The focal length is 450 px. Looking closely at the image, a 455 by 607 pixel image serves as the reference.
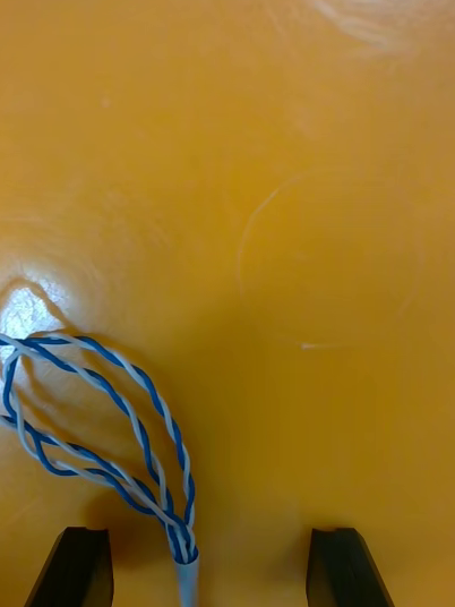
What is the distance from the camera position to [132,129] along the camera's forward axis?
7.5 centimetres

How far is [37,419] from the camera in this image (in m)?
0.092

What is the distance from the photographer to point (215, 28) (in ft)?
0.230

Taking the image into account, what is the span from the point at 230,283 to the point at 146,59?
0.039 meters

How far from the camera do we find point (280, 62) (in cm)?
7.1

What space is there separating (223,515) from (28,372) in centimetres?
5.3

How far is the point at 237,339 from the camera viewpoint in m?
0.085

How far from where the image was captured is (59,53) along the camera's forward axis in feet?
0.236

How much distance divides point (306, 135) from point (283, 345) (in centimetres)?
3.7

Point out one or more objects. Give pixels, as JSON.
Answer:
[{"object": "blue-white cable", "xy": [187, 582]}]

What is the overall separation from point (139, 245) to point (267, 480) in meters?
0.056

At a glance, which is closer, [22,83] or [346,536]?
[22,83]

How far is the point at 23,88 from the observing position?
0.074 meters

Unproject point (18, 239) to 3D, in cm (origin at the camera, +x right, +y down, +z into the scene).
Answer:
(-3.8, -1.2, 8.1)

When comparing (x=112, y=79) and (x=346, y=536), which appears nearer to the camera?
(x=112, y=79)

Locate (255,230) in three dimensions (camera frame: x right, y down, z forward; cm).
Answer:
(0.5, -1.3, 7.9)

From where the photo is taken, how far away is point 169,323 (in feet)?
0.278
